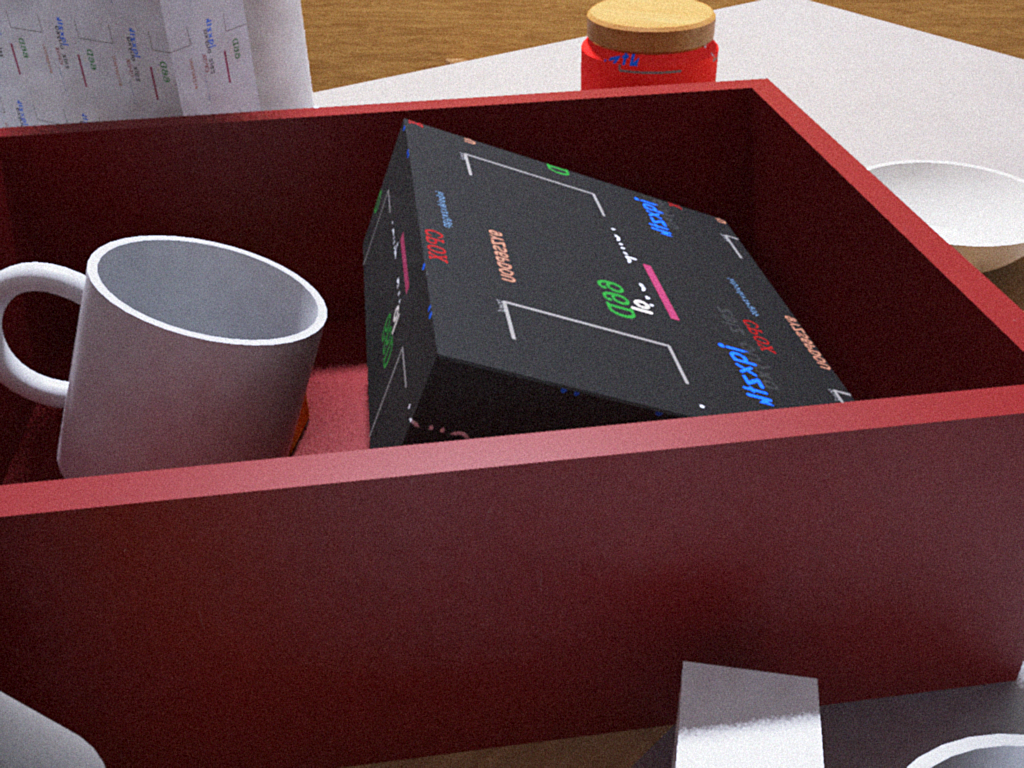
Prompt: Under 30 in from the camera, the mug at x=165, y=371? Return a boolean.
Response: true

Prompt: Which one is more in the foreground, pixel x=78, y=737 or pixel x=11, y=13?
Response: pixel x=78, y=737

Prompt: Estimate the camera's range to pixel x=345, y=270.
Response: 21.8 in

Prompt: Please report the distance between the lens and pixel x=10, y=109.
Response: 23.7 in

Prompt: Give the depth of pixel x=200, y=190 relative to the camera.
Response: 20.4 in

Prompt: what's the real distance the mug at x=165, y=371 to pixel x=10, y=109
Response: 14.1 in

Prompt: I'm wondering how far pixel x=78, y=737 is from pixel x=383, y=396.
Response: 7.0 in

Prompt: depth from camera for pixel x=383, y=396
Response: 14.5 in

